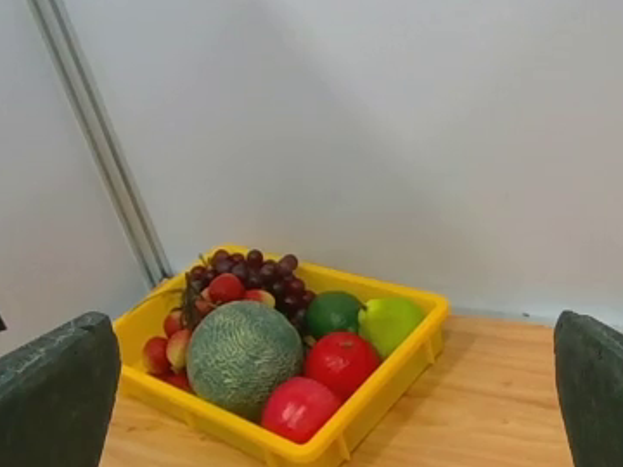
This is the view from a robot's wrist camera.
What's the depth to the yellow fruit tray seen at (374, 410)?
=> The distance between the lens and the yellow fruit tray seen at (374, 410) is 72.4 centimeters.
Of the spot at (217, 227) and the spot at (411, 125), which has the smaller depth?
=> Of the spot at (217, 227) and the spot at (411, 125), nearest the camera position is the spot at (411, 125).
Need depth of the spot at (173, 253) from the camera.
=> The camera sees the spot at (173, 253) at a depth of 112.4 centimeters.
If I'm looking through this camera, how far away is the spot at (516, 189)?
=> Relative to the camera, the spot at (516, 189) sits at a depth of 76.4 centimeters.
